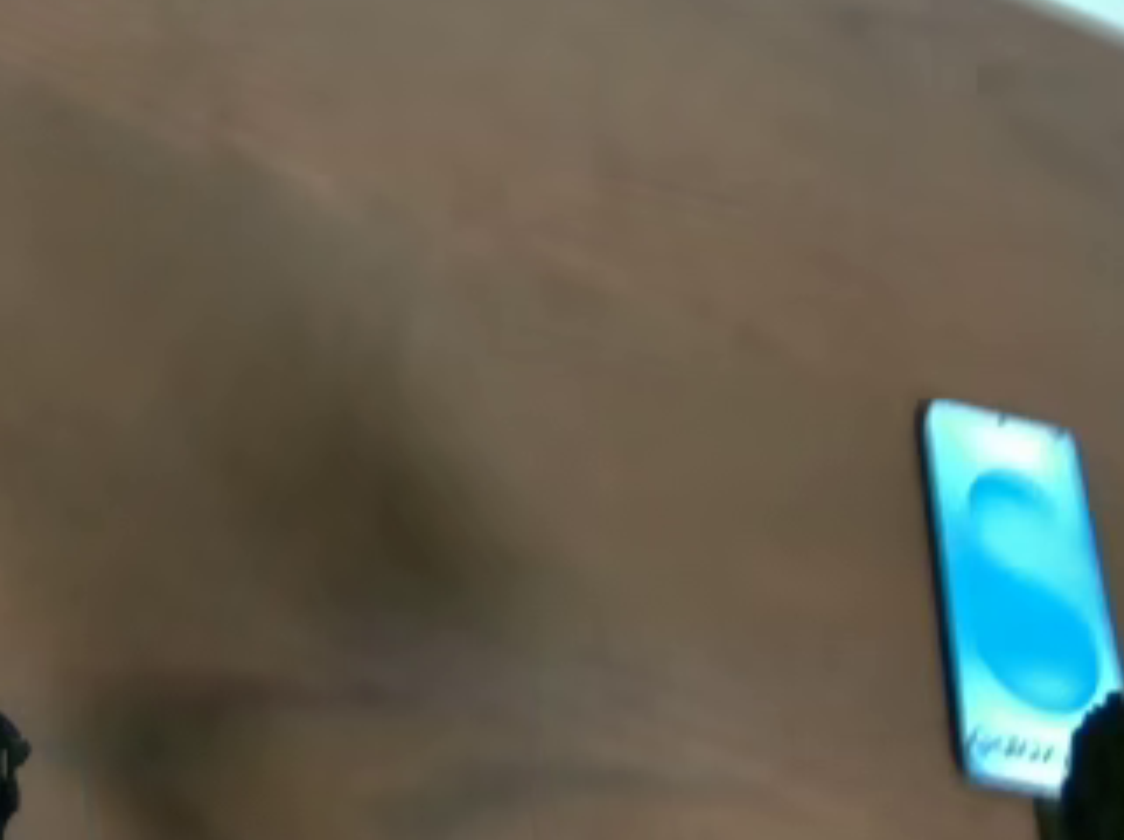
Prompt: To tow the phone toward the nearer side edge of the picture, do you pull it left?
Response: No.

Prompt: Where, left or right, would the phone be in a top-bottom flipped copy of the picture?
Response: Right.

